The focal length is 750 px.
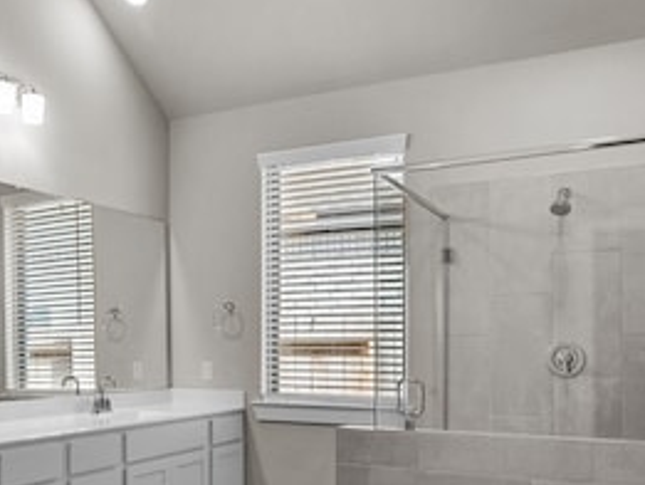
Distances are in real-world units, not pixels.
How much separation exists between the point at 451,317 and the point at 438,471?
2.23 ft

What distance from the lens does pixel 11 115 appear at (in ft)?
11.6

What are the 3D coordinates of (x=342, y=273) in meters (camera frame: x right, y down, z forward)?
(0.09, 0.18, 4.02)

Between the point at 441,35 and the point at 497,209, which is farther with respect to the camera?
the point at 441,35

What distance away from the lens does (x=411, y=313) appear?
10.3 feet

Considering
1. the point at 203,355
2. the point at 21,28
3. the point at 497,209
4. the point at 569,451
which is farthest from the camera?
the point at 203,355

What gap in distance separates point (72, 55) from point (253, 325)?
1722mm

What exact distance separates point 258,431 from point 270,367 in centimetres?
37

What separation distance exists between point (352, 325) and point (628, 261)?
1.54 metres

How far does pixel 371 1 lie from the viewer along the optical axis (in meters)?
3.81

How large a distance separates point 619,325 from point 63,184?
2676mm

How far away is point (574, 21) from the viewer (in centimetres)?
360

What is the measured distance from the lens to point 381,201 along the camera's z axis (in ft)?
10.7

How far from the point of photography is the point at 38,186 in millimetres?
3662

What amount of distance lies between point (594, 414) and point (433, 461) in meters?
0.56

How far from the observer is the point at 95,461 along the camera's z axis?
9.85 feet

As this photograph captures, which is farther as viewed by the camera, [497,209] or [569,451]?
[497,209]

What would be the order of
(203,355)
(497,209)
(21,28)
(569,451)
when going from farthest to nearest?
(203,355), (21,28), (497,209), (569,451)

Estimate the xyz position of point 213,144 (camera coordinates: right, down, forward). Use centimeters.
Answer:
(-66, -56, 449)

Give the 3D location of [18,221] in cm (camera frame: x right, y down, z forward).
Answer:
(-146, -9, 350)

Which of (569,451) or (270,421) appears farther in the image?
(270,421)

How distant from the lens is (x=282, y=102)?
4.33 metres

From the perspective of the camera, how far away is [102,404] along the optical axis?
3799 mm
